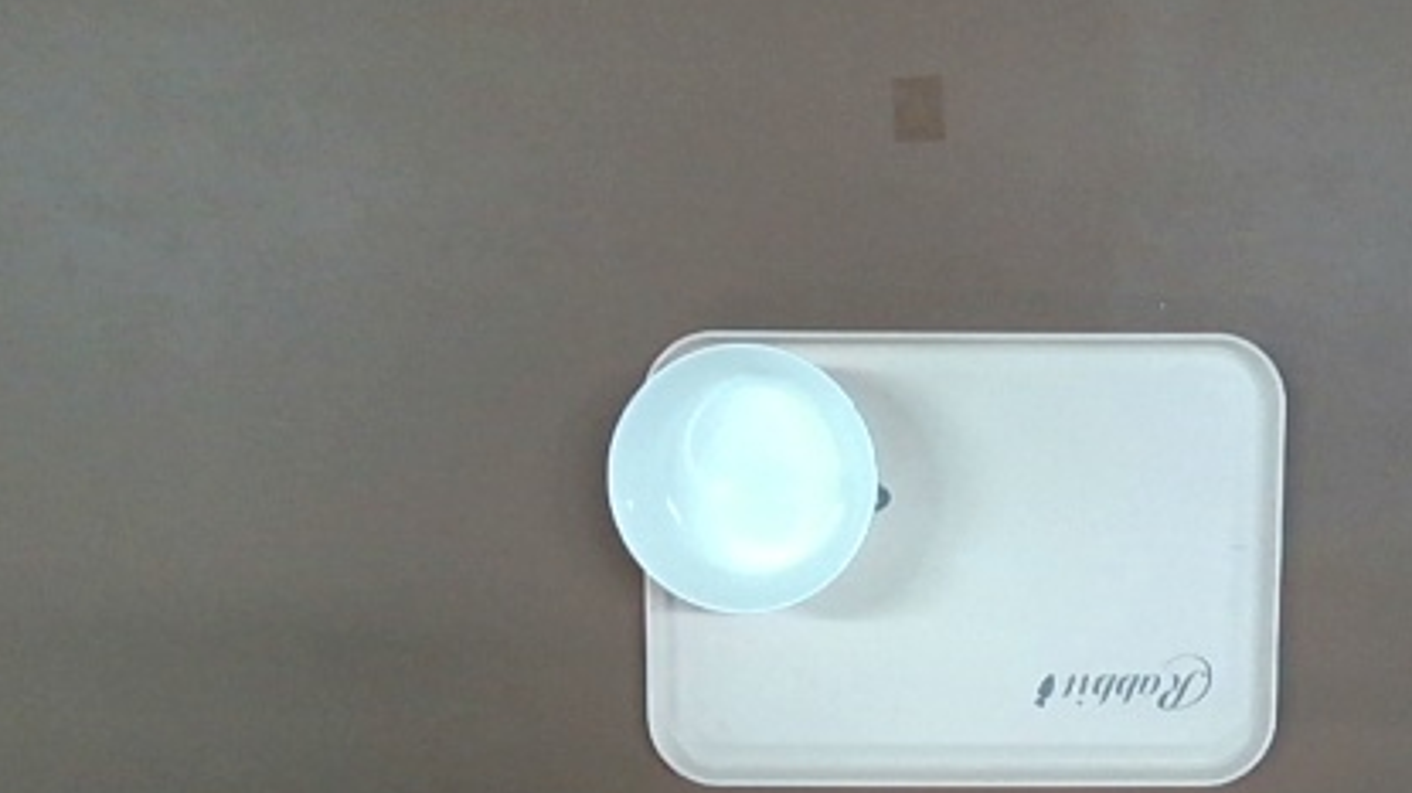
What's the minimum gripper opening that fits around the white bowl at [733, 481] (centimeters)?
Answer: 11.9
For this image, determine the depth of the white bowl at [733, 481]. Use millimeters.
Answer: 614
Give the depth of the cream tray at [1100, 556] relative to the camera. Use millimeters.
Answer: 638
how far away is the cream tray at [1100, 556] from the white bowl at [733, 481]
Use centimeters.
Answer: 17.9
